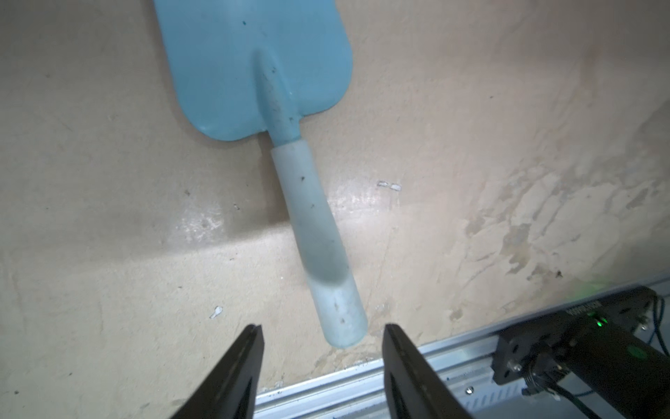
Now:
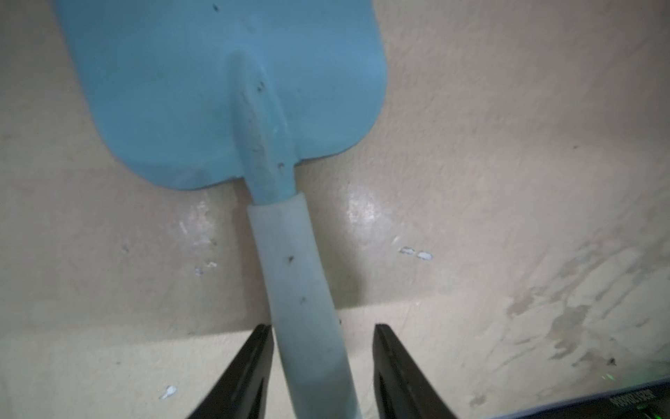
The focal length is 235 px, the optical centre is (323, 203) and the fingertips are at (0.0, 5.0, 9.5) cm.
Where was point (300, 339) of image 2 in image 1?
[313, 233]
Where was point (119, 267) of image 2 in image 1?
[182, 208]
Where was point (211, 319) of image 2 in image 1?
[246, 246]
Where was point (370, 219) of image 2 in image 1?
[353, 160]
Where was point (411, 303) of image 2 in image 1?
[391, 227]
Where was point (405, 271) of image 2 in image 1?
[383, 200]
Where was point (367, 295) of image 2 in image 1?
[357, 222]
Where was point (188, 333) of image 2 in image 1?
[230, 259]
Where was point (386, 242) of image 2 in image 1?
[367, 178]
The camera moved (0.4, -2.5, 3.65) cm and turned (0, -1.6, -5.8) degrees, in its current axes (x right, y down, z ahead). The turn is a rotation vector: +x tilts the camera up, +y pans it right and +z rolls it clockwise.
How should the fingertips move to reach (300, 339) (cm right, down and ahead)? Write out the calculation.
Match in image 1: (313, 233)
Lens distortion: small
Without the rotation = (313, 233) rotated by (0, 1.6, 5.8) degrees = (317, 232)
Parallax in y = 232 - 339 = -107 px
Pixels from centre = 232 - 203 = 29 px
Depth = (focal length * move down - pixels from centre * move ahead) / parallax = (235 * (-2.5) - 29 * 3.65) / (-107) = (-587.5 - 105.85) / (-107) = -693.35 / (-107) = 6.5 cm
Right of the camera ≈ -0.6 cm
Down from the camera ≈ 3.5 cm
Offset = (right, down, depth) - fingertips = (-0.6, 3.5, 6.5) - (0.0, 5.0, 9.5) = (-0.6, -1.5, -3.0) cm
Between the fingers? no
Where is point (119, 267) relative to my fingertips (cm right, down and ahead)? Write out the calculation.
Match in image 1: (182, 208)
Lens distortion: small
Without the rotation = (182, 208) rotated by (0, 1.6, 5.8) degrees = (191, 194)
Parallax in y = 194 - 267 = -73 px
Pixels from centre = 194 - 203 = -9 px
Depth = (focal length * move down - pixels from centre * move ahead) / parallax = (235 * (-2.5) - (-9) * 3.65) / (-73) = (-587.5 - (-32.85)) / (-73) = -554.65 / (-73) = 7.6 cm
Right of the camera = (x - centre x) * depth / focal length = (119 - 323) * 7.6 / 235 = -6.6 cm
Down from the camera = (y - centre y) * depth / focal length = (267 - 203) * 7.6 / 235 = 2.1 cm
Offset = (right, down, depth) - fingertips = (-6.6, 2.1, 7.6) - (0.0, 5.0, 9.5) = (-6.6, -2.9, -1.9) cm
Between the fingers? no
